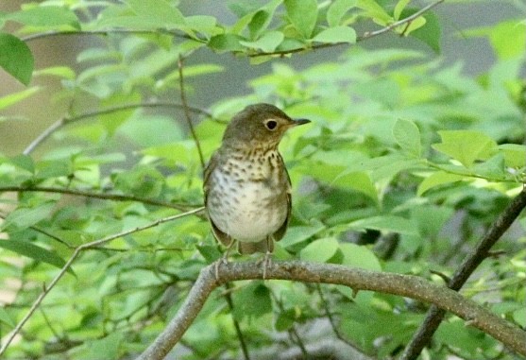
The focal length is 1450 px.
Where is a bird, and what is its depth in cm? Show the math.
Position in the image: (250, 182)
Endpoints: (216, 277), (260, 103)
Size in pixels = √((260 - 216)² + (277 - 103)²) = 179 px
Actual size ≈ 12.2 cm
Distance from the camera = focal length · actual size / size in pixels = 1450 · 12.2 / 179 = 98.8 cm
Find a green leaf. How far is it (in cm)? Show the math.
Position in the image: (46, 17)
Endpoints: (8, 15), (77, 19)
Size in pixels = √((77 - 8)² + (19 - 15)²) = 69 px
Actual size ≈ 4.1 cm
Distance from the camera = focal length · actual size / size in pixels = 1450 · 4.1 / 69 = 86.2 cm
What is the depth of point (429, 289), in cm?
80.3
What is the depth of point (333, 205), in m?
1.114
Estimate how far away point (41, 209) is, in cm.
86.0
